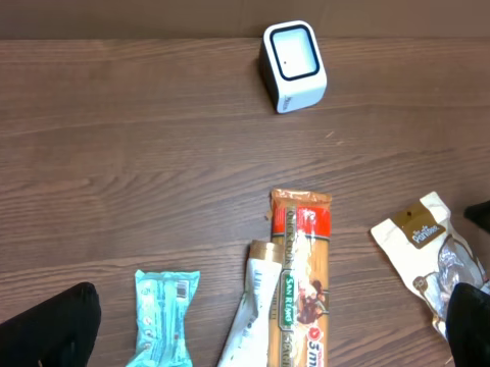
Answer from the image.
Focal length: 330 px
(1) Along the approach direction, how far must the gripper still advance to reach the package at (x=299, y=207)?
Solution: About 36.7 centimetres, forward only.
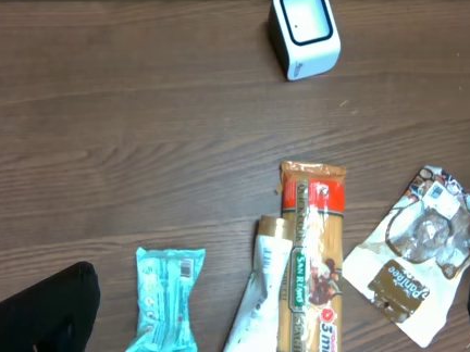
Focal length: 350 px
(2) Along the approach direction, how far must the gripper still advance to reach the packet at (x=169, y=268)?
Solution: About 25.8 centimetres, forward only.
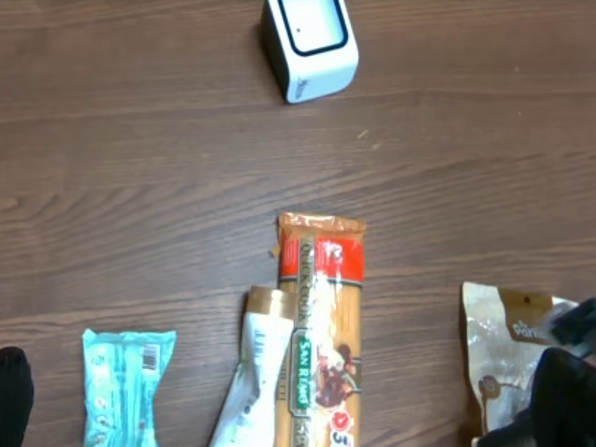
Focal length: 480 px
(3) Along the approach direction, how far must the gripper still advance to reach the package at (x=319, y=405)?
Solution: About 24.9 centimetres, forward only.
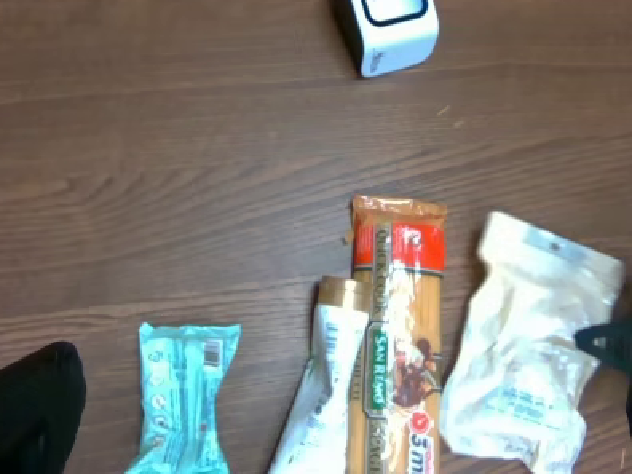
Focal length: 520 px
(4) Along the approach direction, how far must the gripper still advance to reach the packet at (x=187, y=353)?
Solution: About 25.7 centimetres, forward only.
